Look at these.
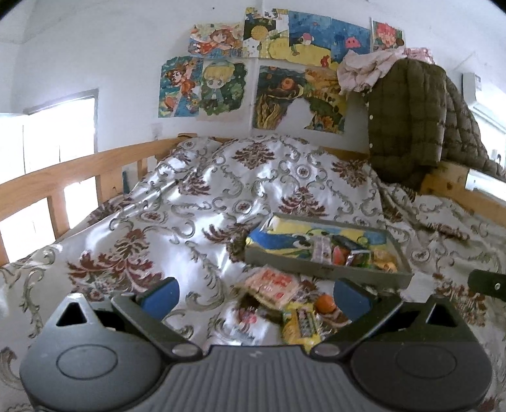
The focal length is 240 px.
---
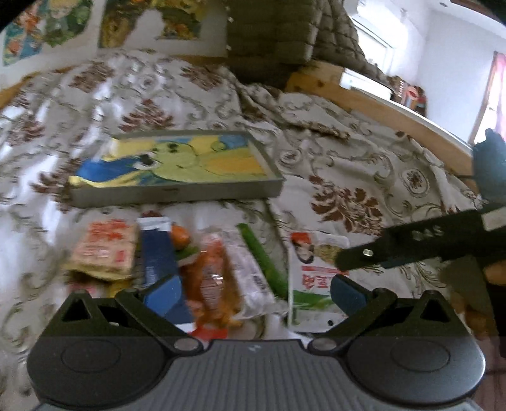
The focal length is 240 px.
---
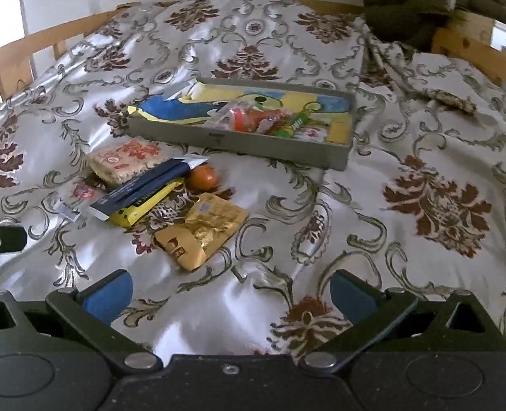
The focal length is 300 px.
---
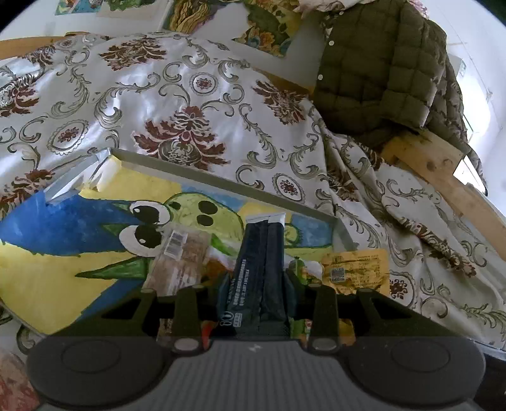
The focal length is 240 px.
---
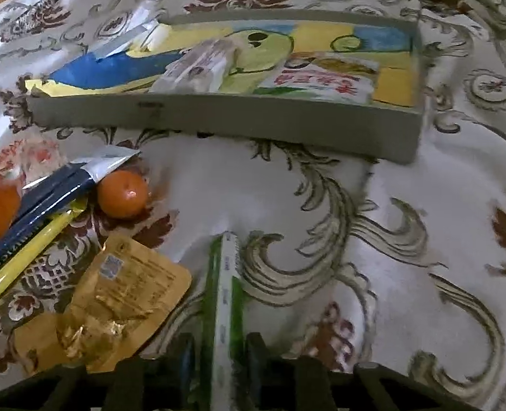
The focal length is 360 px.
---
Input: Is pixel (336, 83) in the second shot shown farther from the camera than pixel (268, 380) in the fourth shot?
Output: Yes.
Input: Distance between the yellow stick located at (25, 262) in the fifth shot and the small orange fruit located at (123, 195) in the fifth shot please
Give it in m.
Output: 0.076
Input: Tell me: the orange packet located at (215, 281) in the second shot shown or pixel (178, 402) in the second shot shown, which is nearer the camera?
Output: pixel (178, 402) in the second shot shown
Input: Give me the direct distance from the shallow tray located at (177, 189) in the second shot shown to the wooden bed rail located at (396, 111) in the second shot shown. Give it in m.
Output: 0.572
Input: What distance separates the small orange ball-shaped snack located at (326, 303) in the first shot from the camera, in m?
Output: 0.365
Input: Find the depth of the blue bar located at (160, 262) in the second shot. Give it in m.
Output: 0.234
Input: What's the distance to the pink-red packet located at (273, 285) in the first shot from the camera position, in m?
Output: 0.370
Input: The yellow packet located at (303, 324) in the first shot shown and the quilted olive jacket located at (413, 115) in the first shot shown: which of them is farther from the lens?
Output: quilted olive jacket
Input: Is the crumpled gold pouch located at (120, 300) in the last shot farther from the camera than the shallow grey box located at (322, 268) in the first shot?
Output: No.
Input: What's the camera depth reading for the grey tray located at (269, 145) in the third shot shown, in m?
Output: 0.410
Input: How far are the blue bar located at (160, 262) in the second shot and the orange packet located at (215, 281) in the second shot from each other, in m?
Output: 0.064
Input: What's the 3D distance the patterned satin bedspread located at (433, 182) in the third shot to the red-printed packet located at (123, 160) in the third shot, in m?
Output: 0.404
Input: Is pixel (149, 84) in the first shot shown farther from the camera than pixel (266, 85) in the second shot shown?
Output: Yes.
